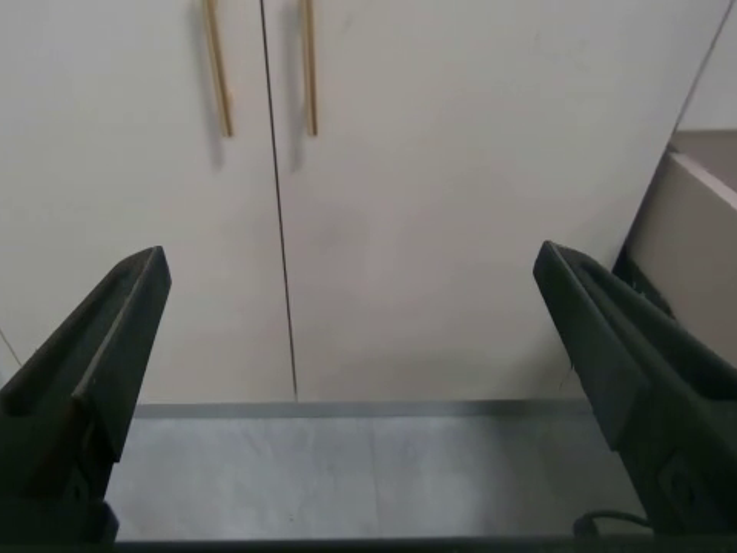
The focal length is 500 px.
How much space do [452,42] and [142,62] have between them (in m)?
0.270

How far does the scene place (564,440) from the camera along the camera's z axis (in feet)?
2.734

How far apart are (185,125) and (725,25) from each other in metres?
0.483

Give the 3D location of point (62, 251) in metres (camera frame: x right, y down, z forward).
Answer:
(-0.347, -0.029, 0.528)

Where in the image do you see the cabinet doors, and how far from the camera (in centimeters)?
[444,231], 56.6 centimeters

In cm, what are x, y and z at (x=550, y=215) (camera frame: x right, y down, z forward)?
(19.6, -6.7, 56.8)

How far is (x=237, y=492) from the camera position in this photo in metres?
0.731

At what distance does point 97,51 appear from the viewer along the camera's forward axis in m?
0.406

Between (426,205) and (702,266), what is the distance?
269 millimetres

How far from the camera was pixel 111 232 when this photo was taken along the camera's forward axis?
52.0cm

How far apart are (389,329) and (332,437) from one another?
0.838 feet

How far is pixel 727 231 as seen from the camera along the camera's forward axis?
47.5 centimetres

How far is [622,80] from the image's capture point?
480mm

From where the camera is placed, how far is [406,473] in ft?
2.540

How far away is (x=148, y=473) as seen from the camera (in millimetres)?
736

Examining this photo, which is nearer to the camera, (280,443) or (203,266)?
(203,266)

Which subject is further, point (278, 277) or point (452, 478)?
point (452, 478)

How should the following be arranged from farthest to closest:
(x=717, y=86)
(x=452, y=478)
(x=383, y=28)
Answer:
(x=452, y=478), (x=717, y=86), (x=383, y=28)
